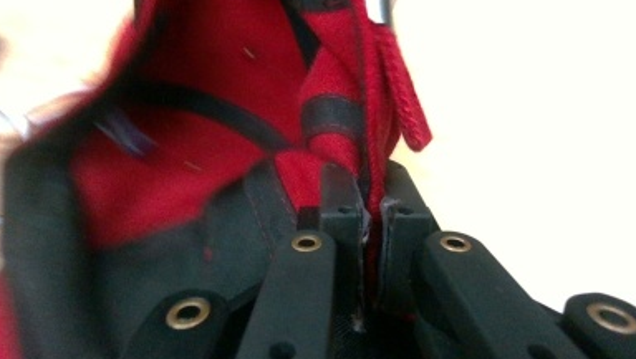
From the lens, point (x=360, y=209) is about 8.6 centimetres away.
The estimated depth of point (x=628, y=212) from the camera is 18.9 centimetres.
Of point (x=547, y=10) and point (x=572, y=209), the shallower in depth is point (x=572, y=209).
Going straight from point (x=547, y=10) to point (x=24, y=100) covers 46.7 centimetres.
